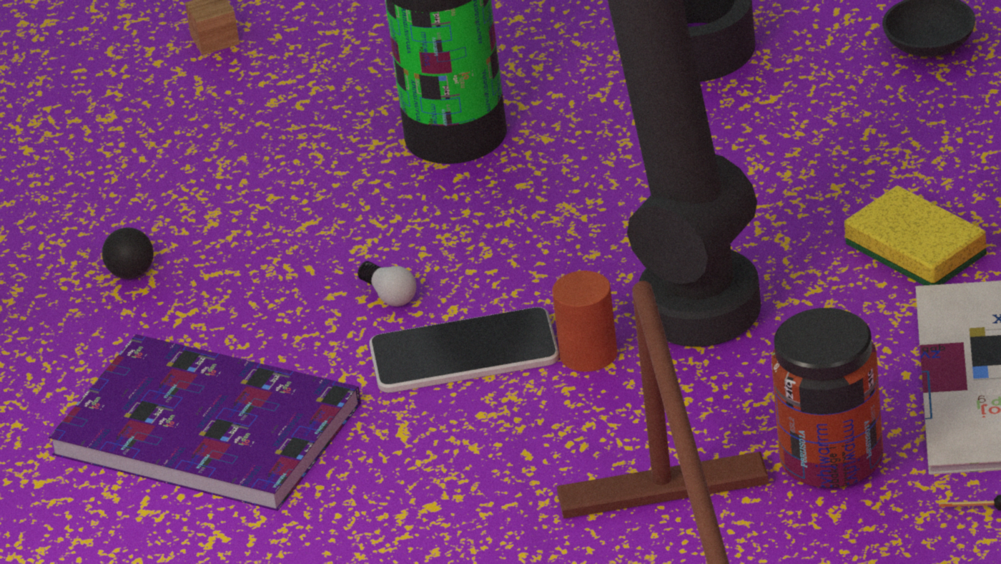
At what distance from the camera does the block located at (x=211, y=24) appear?
4.17 metres
does the spot at (x=150, y=477) sit further than 9 metres away from the lens
Return a boolean.
False
Looking at this photo, what's the depth of the phone located at (x=463, y=349)?
3.80 metres
In this picture, how far from the camera is the spot at (x=282, y=269)?
3.92 metres
What's the distance from my viewpoint to the spot at (x=705, y=326)?
3.77 metres
Any idea how far the sponge located at (x=915, y=237) is from the block located at (x=211, y=24)?
0.71 metres
What is the depth value of the book located at (x=206, y=421)?
3.74 metres
